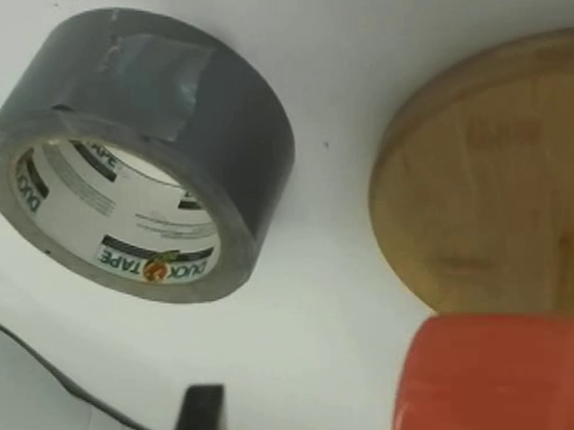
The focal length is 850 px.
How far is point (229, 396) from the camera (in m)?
0.507
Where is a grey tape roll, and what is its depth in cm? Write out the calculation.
Pixel: (136, 152)
Edges: (14, 89), (269, 217)
Size in pixels = √((269 − 14)² + (217 − 89)²) = 285 px
Physical size ≈ 9.1 cm
Depth = focal length × physical size ÷ size in pixels = 850 × 9.1 ÷ 285 = 27.1 cm
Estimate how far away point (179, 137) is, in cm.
24.9
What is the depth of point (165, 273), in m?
0.322
